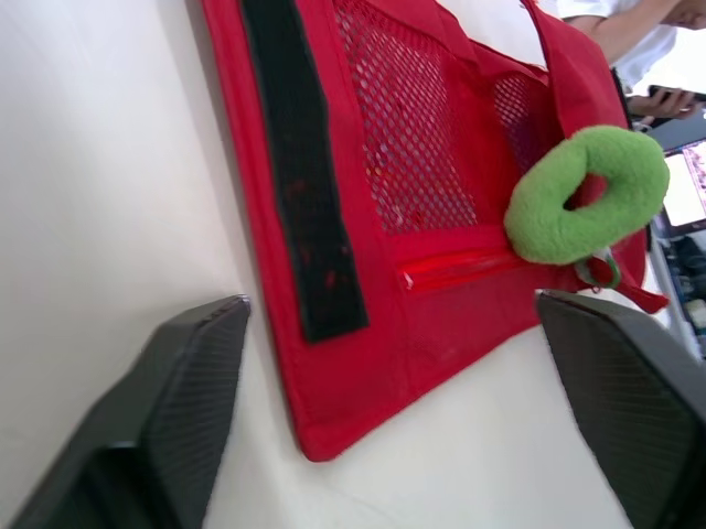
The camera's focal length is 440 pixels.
1. Roughly how far is pixel x=344, y=126 from pixel x=364, y=191 in the actual scene in mm? Just the number.
20
2. Depth check: which is nearer the camera, pixel x=455, y=150 or pixel x=67, y=358?
pixel x=67, y=358
3. depth from camera for pixel x=364, y=191
Measure in mm. Just the number.
132
4. So how far away from us is pixel x=344, y=126 in this picture in mm? Just the number.
128
5. Where along the depth axis is pixel x=393, y=190, counting from the camera in mm? Just the number.
148
6. Pixel x=455, y=150 is how far from pixel x=393, y=190 in mm? Just the number.
61
